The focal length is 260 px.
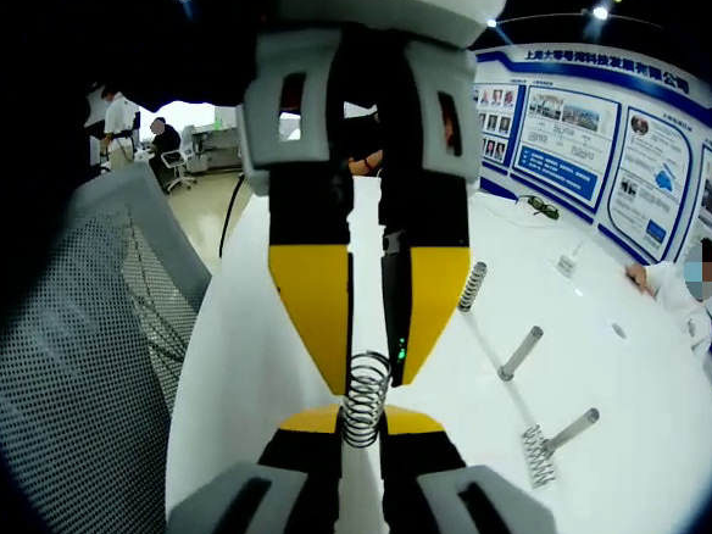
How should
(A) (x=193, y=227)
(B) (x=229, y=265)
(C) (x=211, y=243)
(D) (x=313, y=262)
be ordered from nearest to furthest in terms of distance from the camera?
1. (D) (x=313, y=262)
2. (B) (x=229, y=265)
3. (C) (x=211, y=243)
4. (A) (x=193, y=227)

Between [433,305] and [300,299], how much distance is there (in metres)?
0.04

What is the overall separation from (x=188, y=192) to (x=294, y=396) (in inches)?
157.00

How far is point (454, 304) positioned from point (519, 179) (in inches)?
114.92

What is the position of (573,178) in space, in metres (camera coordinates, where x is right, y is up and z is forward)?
(1.883, 0.825, 1.552)

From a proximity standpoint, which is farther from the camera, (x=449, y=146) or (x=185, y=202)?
(x=185, y=202)

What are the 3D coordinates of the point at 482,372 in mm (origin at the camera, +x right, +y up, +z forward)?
(110, -91, 192)

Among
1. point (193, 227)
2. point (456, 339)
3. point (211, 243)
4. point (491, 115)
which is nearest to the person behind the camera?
point (456, 339)

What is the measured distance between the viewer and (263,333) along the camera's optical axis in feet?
0.68

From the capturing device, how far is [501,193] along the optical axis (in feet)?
8.33

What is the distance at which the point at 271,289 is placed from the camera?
257mm

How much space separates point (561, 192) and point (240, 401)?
8.631 feet

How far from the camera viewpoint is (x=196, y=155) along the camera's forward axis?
3.60 m

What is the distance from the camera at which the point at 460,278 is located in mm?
74

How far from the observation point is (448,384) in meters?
0.18

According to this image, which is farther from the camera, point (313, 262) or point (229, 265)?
point (229, 265)

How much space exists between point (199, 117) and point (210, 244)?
2.95 meters

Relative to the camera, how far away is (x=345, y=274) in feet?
0.22

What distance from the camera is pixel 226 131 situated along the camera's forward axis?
3480 millimetres

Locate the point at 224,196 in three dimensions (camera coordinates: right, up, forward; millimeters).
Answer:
(-1648, 905, 2869)

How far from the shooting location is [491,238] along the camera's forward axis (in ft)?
1.52

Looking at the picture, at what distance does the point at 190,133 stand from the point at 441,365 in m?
4.72

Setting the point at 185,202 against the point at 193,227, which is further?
the point at 185,202
